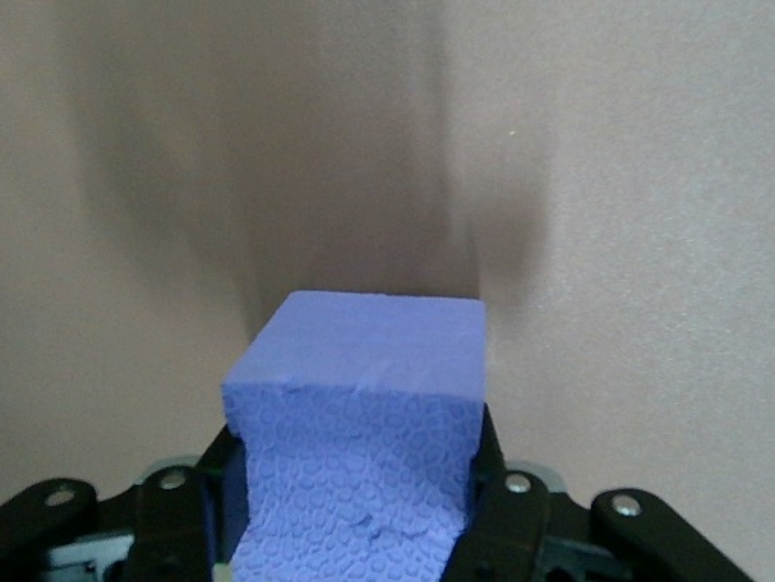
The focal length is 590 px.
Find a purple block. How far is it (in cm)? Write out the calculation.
Location: (354, 398)
Opposite edges: (242, 438), (479, 438)
Size in the image = 479 - 242 = 237 px
Actual size ~ 5.3 cm
Distance from the camera = focal length * actual size / size in the image = 590 * 5.3 / 237 = 13.2 cm
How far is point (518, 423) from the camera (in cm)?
18.9
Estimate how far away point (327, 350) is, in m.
0.140
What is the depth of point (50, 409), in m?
0.222
